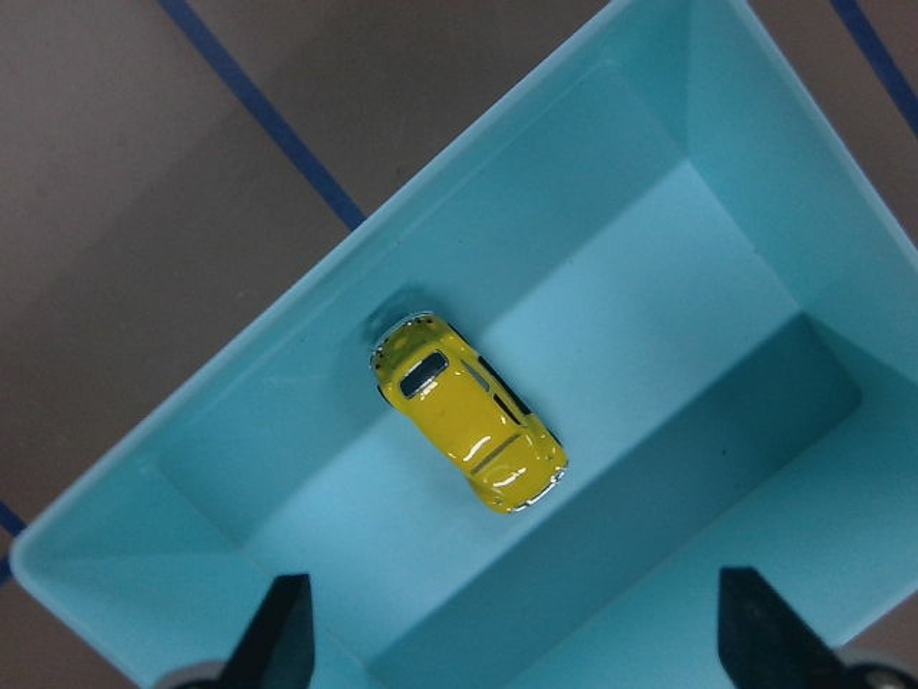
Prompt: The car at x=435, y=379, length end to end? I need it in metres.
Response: ~0.109 metres

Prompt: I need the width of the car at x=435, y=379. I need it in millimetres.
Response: ~43 millimetres

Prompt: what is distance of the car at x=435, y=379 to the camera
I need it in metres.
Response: ~0.300 metres

